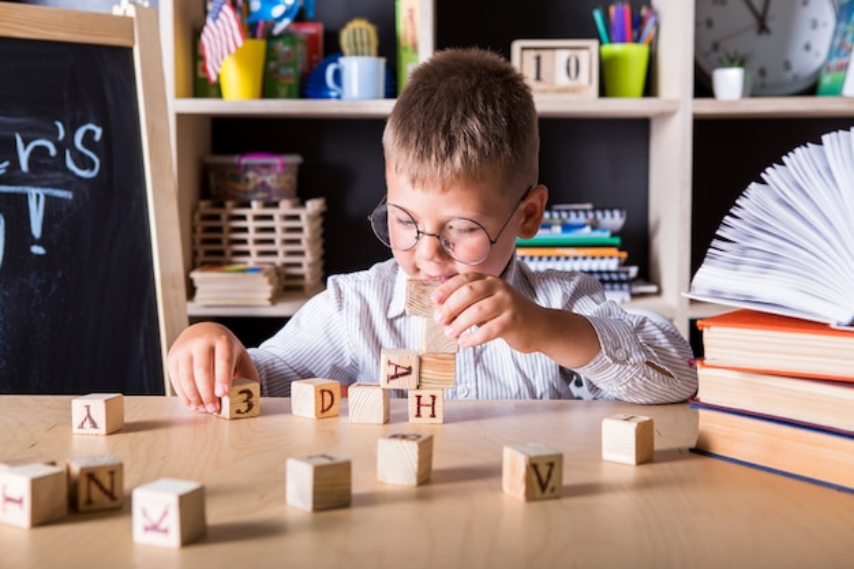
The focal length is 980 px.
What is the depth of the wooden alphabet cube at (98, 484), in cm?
76.4
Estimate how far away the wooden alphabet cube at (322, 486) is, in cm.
76.9
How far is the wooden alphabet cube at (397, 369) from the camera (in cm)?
105.6
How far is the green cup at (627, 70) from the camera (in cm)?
246.3
